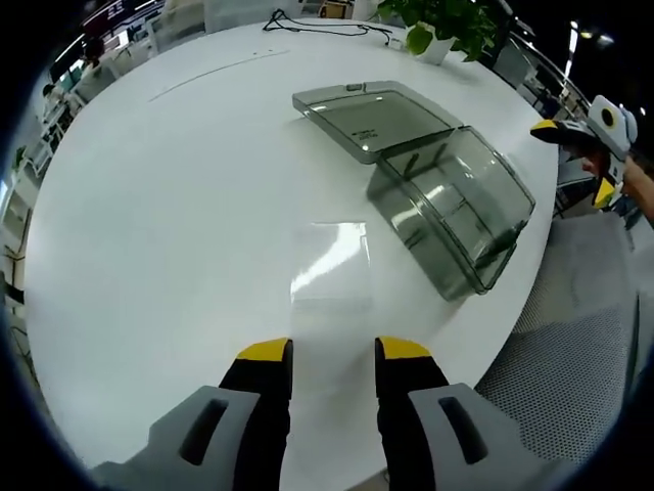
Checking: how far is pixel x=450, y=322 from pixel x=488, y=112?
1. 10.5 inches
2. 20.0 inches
2
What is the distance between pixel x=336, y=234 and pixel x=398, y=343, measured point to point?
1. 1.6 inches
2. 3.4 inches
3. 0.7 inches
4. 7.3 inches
2
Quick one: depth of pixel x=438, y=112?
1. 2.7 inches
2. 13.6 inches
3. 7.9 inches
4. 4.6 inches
3
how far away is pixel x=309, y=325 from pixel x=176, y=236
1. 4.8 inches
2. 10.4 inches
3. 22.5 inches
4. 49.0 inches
1
